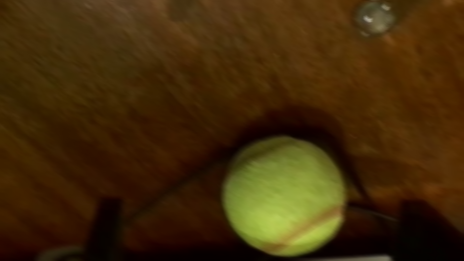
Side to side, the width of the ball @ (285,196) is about 6 centimeters.
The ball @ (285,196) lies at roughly 24 centimeters from the camera.
